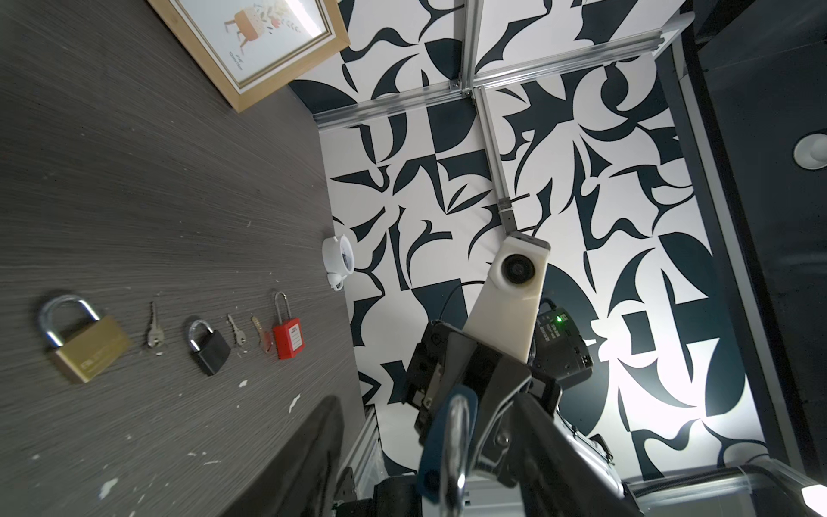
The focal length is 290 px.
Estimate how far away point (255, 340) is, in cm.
36.4
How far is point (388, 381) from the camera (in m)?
0.758
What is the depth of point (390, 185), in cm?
79.8
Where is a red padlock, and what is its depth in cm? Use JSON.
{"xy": [288, 336], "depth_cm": 40.6}
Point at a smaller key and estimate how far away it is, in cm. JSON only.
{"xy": [156, 332], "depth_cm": 24.5}
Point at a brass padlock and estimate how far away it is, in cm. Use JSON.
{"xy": [82, 358], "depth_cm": 18.9}
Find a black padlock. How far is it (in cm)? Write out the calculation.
Position in the image: (210, 354)
Edges: (190, 324), (222, 366)
Span in the image = √((222 - 190)² + (366 - 324)²) = 53 px
Actual span ≈ 4.9 cm
Depth = focal length × actual span / span in the image = 290 × 4.9 / 53 = 26.8 cm
